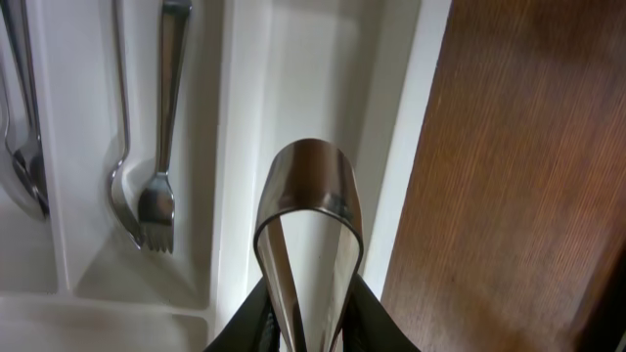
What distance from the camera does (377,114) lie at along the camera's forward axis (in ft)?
0.732

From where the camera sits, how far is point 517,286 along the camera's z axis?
10.78 inches

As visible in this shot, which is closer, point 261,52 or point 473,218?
point 261,52

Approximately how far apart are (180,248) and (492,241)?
25.2 centimetres

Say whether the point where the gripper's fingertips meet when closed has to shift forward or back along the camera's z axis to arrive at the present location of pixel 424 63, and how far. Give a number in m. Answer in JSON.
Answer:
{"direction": "forward", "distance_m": 0.072}

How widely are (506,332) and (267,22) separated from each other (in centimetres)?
33.0

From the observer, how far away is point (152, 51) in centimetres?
21.2

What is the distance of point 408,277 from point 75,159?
26.3 centimetres

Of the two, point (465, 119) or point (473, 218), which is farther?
point (473, 218)

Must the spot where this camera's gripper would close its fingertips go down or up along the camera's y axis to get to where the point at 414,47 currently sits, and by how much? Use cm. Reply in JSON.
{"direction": "up", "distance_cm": 10.1}

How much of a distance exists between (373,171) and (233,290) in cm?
13.6

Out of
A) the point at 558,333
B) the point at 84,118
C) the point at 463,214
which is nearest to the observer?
the point at 84,118

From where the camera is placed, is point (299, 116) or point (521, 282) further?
point (521, 282)

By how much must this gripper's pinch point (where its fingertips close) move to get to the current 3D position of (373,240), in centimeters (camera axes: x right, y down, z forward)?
(3.7, 0.5, 10.0)

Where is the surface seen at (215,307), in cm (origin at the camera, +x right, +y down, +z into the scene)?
(-7.0, 9.3, 22.5)

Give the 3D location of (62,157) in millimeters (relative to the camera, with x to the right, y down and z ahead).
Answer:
(-157, -12, 195)

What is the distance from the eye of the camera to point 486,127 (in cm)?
23.3

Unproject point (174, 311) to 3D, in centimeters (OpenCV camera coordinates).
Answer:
(-10.4, 10.0, 23.4)

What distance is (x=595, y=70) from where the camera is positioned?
221 millimetres

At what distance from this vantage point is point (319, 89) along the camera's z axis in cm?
22.1

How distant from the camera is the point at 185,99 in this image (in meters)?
0.221

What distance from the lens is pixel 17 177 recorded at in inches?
9.10

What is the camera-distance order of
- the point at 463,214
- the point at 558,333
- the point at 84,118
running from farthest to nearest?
the point at 558,333, the point at 463,214, the point at 84,118

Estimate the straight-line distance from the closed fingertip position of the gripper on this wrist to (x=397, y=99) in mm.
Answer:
124

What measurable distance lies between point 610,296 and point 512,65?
228mm

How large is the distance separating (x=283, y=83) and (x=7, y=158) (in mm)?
208

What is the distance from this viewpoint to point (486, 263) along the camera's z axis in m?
0.266
